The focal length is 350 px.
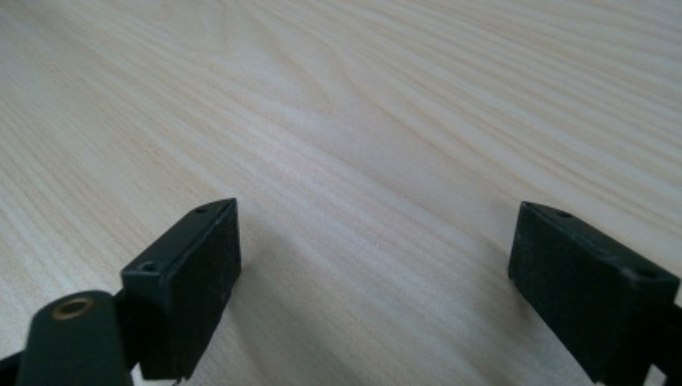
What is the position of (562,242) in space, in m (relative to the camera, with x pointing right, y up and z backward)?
(0.046, -0.010, -0.072)

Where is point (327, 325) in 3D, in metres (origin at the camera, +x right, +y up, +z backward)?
(-0.004, -0.037, -0.098)

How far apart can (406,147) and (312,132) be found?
35mm

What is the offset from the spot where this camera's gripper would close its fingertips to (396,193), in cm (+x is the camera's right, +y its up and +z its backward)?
(1.0, 0.6, -0.6)

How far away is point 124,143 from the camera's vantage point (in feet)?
0.418

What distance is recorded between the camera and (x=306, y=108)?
0.135 metres

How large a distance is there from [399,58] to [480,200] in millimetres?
71

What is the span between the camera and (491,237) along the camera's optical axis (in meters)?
0.110

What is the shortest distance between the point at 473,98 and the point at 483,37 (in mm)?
38

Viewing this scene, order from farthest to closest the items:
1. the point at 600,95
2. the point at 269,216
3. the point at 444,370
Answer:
the point at 600,95, the point at 269,216, the point at 444,370

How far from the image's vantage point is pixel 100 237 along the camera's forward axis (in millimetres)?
110

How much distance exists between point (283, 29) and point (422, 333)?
13.7cm

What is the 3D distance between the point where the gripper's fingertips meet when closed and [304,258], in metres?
0.024

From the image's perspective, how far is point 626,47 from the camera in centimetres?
15.1

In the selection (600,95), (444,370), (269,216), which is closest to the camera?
(444,370)

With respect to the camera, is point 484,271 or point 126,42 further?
point 126,42

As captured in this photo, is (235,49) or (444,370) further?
(235,49)

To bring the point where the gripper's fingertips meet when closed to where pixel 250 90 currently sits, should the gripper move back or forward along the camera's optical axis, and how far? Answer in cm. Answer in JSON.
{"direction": "forward", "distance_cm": 2.7}

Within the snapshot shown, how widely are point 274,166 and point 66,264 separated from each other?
0.070 meters

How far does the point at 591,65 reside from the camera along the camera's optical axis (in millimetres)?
146

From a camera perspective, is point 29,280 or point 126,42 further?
point 126,42

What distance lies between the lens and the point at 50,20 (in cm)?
16.2

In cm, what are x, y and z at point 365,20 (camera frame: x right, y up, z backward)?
(1.2, 8.0, -16.1)

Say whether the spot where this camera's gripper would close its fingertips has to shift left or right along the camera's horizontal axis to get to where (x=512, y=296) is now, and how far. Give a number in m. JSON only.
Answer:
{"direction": "right", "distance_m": 0.041}

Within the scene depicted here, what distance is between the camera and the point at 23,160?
0.124 meters

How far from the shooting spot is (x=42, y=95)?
0.139m

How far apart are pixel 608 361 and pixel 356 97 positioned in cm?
11.0
